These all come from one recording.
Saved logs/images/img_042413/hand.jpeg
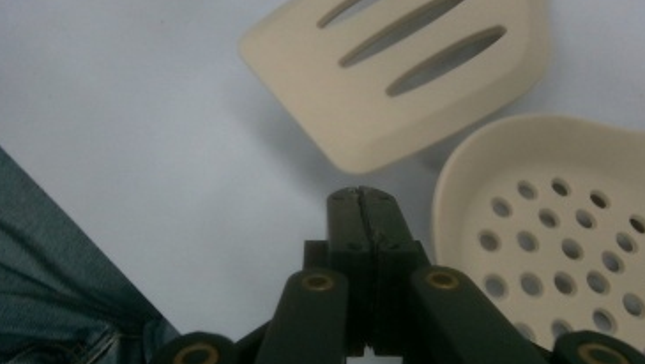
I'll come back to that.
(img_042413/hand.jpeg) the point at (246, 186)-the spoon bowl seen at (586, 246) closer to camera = the spoon bowl seen at (586, 246)
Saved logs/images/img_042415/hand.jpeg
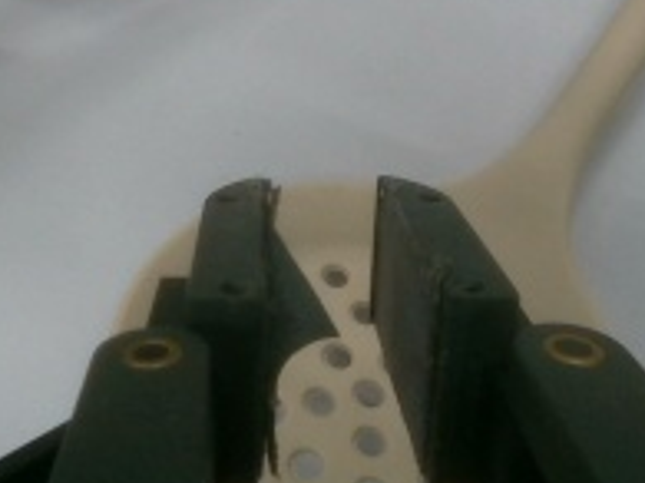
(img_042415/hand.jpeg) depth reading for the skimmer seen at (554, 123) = 173 mm
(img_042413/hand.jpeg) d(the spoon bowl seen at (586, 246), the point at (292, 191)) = 104 mm
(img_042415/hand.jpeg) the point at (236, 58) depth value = 207 mm
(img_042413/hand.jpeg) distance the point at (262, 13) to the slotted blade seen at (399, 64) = 81 mm
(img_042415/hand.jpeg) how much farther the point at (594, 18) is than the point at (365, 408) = 35 mm
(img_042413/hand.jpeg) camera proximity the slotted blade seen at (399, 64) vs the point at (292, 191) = the slotted blade seen at (399, 64)
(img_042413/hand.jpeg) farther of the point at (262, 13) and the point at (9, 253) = the point at (9, 253)
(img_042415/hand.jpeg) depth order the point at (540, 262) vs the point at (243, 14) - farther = the point at (243, 14)
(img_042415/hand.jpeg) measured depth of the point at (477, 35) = 196 mm
